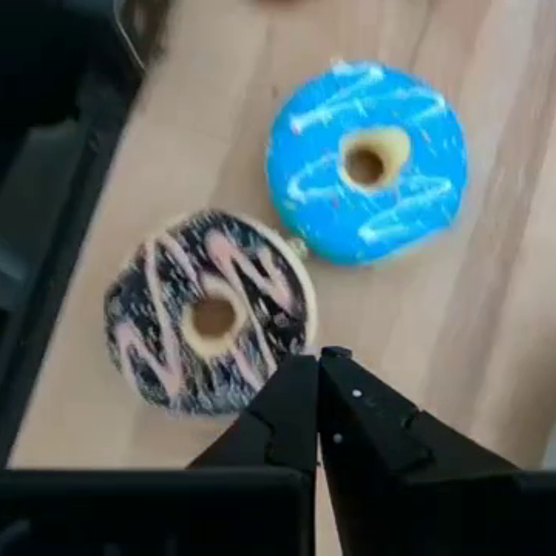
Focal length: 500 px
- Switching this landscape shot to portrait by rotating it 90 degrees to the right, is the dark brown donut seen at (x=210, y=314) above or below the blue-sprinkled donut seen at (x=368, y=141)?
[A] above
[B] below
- A
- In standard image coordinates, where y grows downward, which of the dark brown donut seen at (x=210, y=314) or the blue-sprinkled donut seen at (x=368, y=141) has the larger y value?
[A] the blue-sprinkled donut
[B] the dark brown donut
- B
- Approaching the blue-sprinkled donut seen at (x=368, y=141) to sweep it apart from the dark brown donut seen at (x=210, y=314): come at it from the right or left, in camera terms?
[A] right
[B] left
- B
